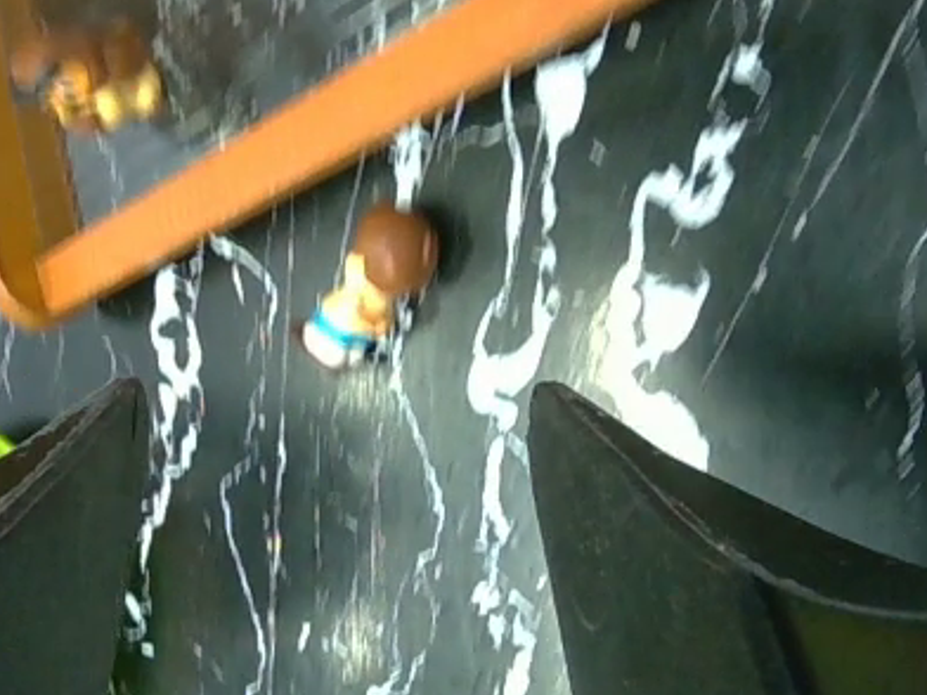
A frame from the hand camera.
<question>Check which is nearer my gripper tips — the small brown-headed toy at (93,79) or the brown-haired figurine at (393,251).</question>
<answer>Of the small brown-headed toy at (93,79) and the brown-haired figurine at (393,251), the one the claw is nearest to is the brown-haired figurine.</answer>
